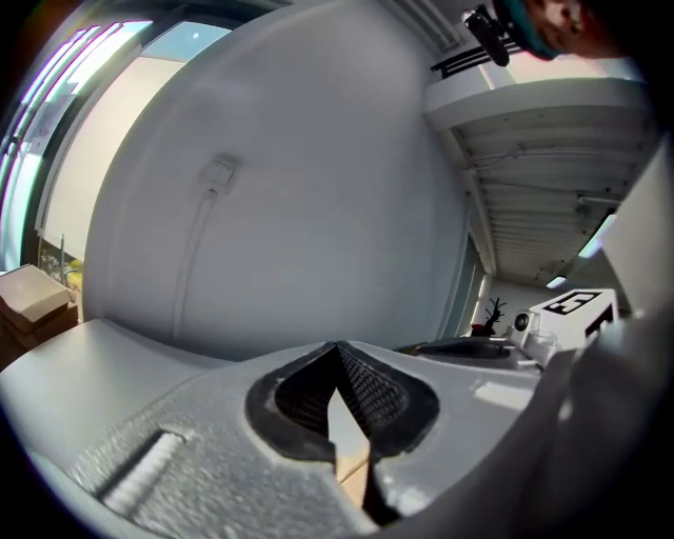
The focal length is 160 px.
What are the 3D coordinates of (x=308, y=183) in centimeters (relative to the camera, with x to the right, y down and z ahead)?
(-9.5, -28.6, 51.0)

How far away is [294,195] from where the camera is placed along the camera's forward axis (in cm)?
49.2

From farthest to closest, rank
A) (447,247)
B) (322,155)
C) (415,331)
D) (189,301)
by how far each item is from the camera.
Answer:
1. (447,247)
2. (415,331)
3. (322,155)
4. (189,301)

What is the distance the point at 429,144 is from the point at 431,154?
75mm

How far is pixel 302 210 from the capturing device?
20.29 inches

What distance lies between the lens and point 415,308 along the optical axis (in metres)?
1.011

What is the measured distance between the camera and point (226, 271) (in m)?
0.413

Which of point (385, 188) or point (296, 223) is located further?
point (385, 188)

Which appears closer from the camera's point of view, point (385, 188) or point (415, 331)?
point (385, 188)

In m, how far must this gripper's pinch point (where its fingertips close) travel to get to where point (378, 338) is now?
0.823

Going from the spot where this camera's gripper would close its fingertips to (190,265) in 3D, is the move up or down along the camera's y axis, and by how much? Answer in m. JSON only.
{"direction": "up", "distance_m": 0.054}

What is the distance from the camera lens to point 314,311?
1.906ft

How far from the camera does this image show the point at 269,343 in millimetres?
496

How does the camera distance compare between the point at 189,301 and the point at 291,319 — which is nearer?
the point at 189,301

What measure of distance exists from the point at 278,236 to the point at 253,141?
32.0 cm

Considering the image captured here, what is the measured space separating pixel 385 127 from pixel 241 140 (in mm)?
704

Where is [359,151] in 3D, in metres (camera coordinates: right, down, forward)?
(0.103, -0.497, 0.595)

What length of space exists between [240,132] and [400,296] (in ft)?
3.411

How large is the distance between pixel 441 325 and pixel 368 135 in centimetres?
173.8

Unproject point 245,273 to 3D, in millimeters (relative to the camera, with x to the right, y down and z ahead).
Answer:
(-271, 21, 444)

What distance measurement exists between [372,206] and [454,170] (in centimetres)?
130.5

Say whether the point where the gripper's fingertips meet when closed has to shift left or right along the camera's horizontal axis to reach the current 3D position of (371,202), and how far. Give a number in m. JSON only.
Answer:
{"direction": "right", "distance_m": 0.149}

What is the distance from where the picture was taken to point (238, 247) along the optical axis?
42.5 cm

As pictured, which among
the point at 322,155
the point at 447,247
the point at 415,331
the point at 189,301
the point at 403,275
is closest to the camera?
the point at 189,301

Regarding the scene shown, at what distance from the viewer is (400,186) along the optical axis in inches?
30.06

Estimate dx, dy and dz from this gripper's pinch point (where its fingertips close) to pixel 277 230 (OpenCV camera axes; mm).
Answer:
(-192, -168, 371)

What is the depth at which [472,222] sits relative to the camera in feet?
6.005
